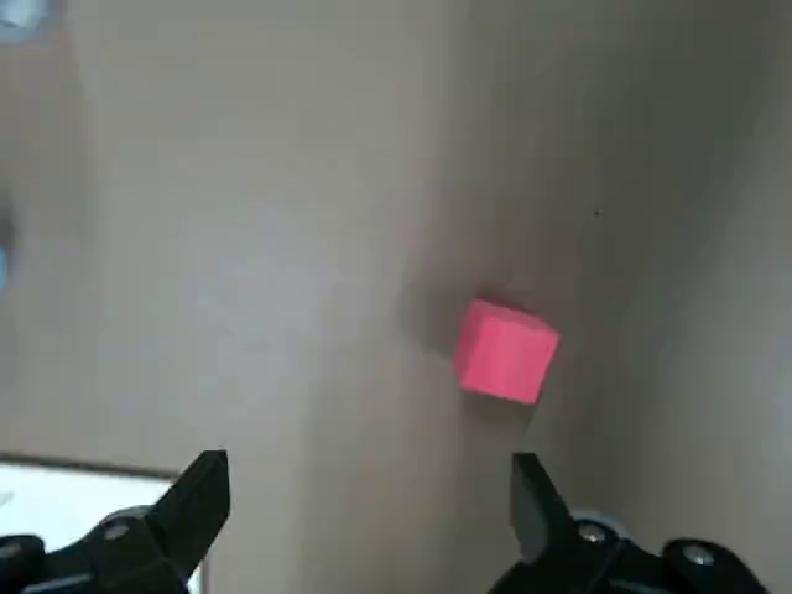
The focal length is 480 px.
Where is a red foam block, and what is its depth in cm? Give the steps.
Position in the image: (505, 352)
Edge pixels: (458, 337), (548, 364)
Span in pixels = sqrt((548 - 458)^2 + (364 - 337)^2) = 94 px
Real span: about 7.7 cm
Depth = focal length * real span / span in pixels = 480 * 7.7 / 94 = 39.3 cm
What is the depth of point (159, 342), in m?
0.422
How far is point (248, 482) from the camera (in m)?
0.454
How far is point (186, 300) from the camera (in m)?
0.413
